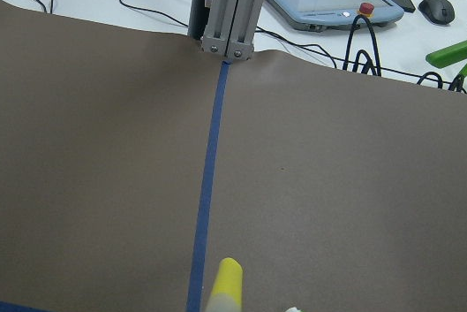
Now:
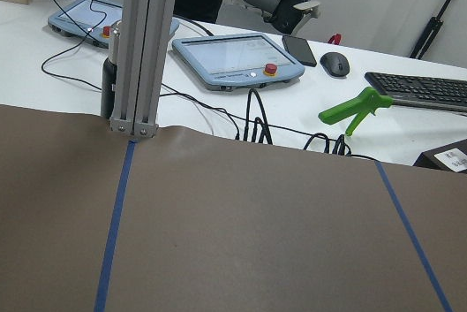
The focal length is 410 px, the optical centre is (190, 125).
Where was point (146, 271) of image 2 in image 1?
[251, 191]
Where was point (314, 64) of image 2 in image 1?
[412, 10]
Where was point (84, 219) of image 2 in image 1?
[179, 133]
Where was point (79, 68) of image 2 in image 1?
[157, 2]
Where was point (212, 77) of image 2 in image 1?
[300, 14]
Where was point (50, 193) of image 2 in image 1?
[142, 105]
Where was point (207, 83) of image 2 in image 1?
[295, 21]
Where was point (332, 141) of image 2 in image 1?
[445, 84]
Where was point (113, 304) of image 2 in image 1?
[217, 220]
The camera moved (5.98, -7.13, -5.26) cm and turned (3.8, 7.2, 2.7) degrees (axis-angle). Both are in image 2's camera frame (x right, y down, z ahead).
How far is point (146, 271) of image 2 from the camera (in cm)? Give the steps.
Same point in image 1: (251, 191)
Lens distortion: small
Without the rotation = (251, 191) rotated by (-3.8, -7.2, -2.7) degrees = (203, 217)
Disparity in x = 203 - 146 = 57 px
Pixels from centre = 203 - 190 = 13 px
Depth = (focal length × move right - pixels from centre × move ahead) / disparity = (410 × 5.98 - 13 × (-5.26)) / 57 = (2451.8 - (-68.38)) / 57 = 2520.18 / 57 = 44.2 cm
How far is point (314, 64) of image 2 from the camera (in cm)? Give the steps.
Same point in image 1: (412, 10)
Lens distortion: small
Without the rotation = (412, 10) rotated by (-3.8, -7.2, -2.7) degrees = (342, 36)
Disparity in x = 342 - 314 = 28 px
Pixels from centre = 342 - 190 = 152 px
Depth = (focal length × move right - pixels from centre × move ahead) / disparity = (410 × 5.98 - 152 × (-5.26)) / 28 = (2451.8 - (-799.52)) / 28 = 3251.32 / 28 = 116.1 cm
